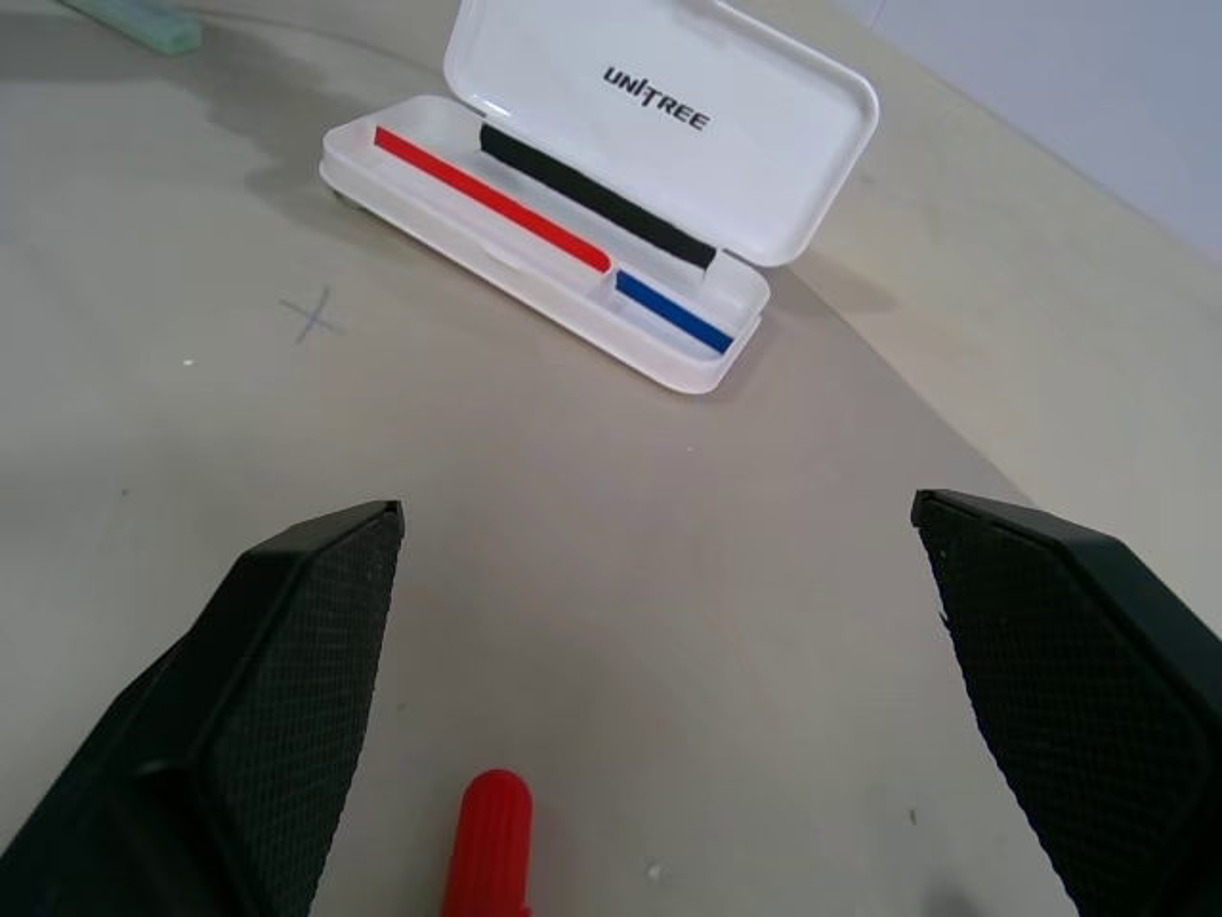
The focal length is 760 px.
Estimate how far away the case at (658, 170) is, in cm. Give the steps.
Real size ≈ 17.4 cm
Opposite edges: (447, 45), (799, 253)
Apparent size = √((799 − 447)² + (253 − 45)²) = 409 px
Depth = focal length × real size ÷ apparent size = 760 × 17.4 ÷ 409 = 32.3 cm
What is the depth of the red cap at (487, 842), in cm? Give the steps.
Real size ≈ 1.6 cm
Opposite edges: (453, 842), (529, 843)
Apparent size = √((529 − 453)² + (843 − 842)²) = 76 px
Depth = focal length × real size ÷ apparent size = 760 × 1.6 ÷ 76 = 16.0 cm
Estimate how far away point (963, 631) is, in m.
0.090
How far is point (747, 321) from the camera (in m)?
0.306
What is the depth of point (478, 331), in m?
0.283
